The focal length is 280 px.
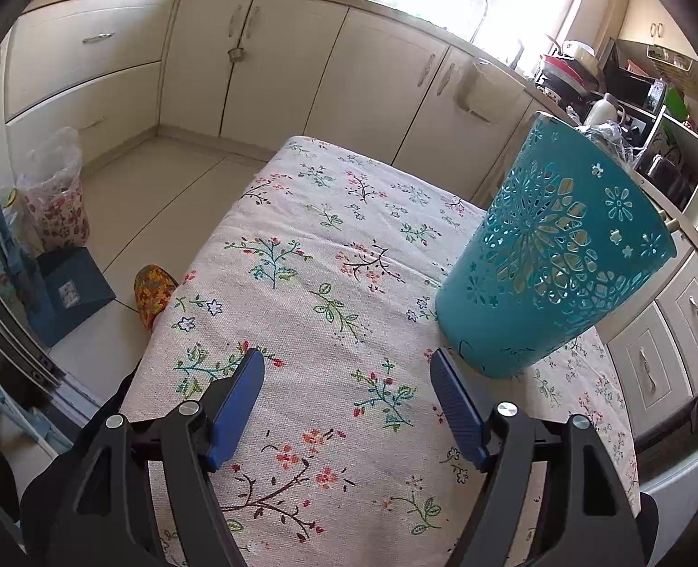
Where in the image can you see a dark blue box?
[69,292]

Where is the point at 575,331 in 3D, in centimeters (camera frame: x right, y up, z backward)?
(13.8, -3.0, -12.7)

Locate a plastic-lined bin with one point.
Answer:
[56, 202]

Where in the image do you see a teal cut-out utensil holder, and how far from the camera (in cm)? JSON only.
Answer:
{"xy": [552, 267], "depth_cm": 11.6}

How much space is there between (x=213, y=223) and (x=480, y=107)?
37.00 inches

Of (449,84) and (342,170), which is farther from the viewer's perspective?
(449,84)

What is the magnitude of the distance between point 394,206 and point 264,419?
0.242m

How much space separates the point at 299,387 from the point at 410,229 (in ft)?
0.635

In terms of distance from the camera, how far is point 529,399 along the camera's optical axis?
176 millimetres

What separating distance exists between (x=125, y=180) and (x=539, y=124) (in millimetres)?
1177

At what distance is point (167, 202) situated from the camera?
75.9 centimetres

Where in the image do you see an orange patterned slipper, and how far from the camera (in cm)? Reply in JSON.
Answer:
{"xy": [155, 292], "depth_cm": 46.5}

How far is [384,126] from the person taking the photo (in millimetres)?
914

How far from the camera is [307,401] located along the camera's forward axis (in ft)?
0.412

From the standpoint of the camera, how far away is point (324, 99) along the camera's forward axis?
0.864 meters

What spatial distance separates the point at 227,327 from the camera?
0.134m

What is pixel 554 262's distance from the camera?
11.4 cm

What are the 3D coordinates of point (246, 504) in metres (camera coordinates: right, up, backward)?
(-0.041, -0.090, -0.082)

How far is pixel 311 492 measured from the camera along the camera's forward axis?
9.5 cm

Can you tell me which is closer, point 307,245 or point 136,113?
point 307,245

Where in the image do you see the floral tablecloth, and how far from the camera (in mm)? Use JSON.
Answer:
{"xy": [301, 267], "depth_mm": 182}

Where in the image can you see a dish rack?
(670, 66)
